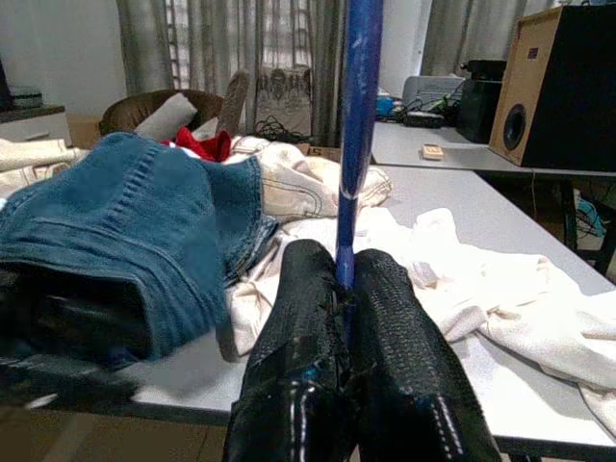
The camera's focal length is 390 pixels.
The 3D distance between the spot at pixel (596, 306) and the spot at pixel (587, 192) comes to 916 mm.
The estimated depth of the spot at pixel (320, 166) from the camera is 505 mm.
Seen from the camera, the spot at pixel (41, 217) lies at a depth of 235 mm.
